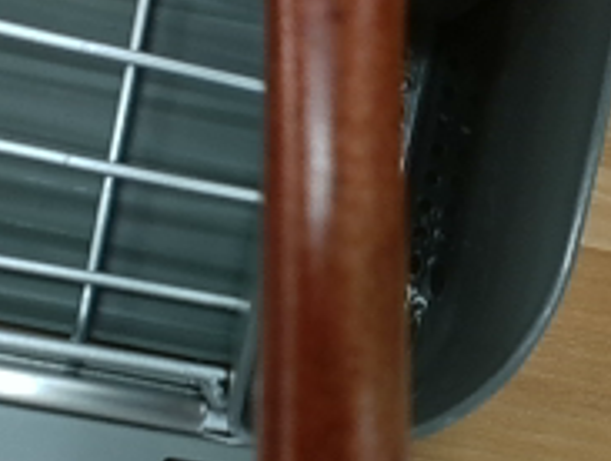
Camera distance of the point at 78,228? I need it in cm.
roughly 28.9 cm

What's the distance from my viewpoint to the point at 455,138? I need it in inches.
roughly 10.3 in

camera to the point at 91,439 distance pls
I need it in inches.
roughly 8.1 in

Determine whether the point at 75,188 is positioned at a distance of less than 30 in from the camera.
yep

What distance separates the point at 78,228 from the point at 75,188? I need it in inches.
roughly 0.5 in

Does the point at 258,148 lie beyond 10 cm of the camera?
yep

